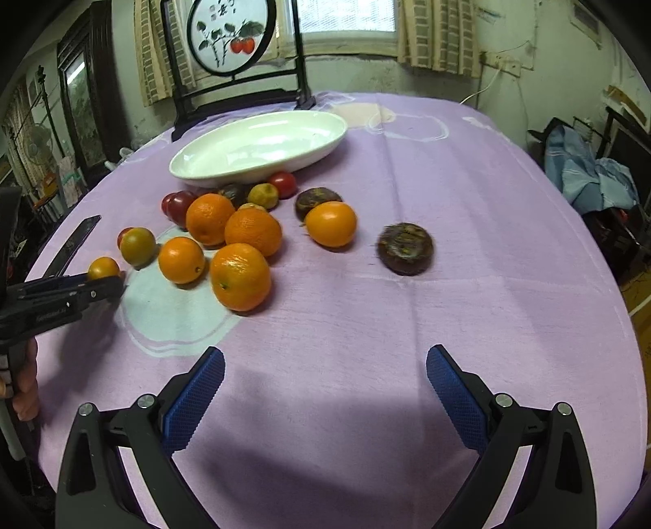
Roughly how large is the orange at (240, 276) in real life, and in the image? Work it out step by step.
Physical size ≈ 4.3 cm
Opposite edges: (234, 243), (247, 310)
Size in pixels = √((247 - 234)² + (310 - 243)²) = 68 px
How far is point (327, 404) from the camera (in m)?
0.120
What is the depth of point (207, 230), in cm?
18.7
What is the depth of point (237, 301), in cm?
14.7
